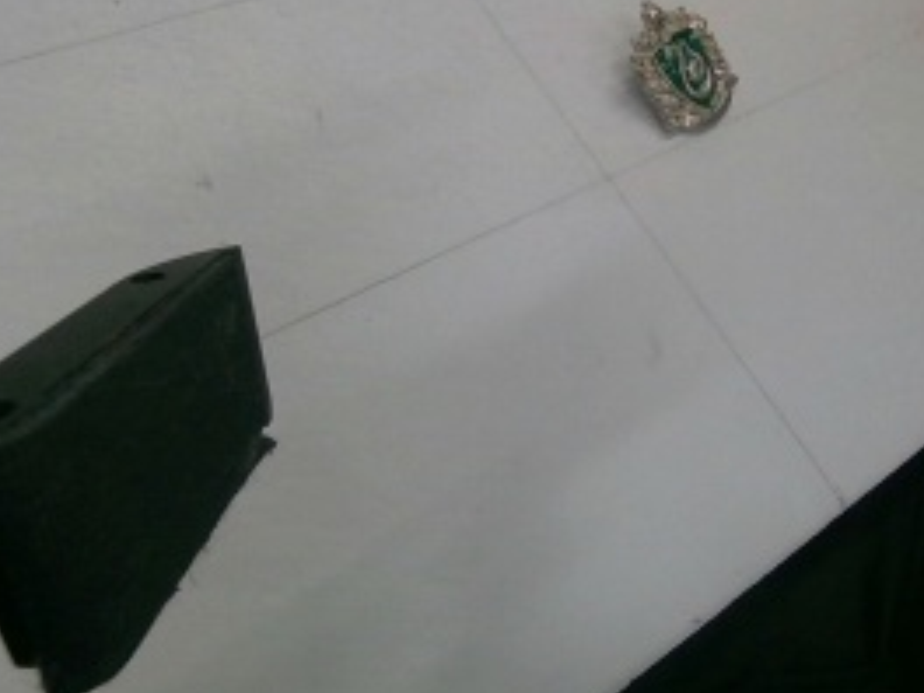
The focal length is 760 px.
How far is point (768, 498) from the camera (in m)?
0.19
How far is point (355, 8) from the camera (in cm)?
21.5
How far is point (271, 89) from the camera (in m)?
0.20
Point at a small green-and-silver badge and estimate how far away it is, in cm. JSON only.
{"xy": [684, 64], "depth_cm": 22.3}
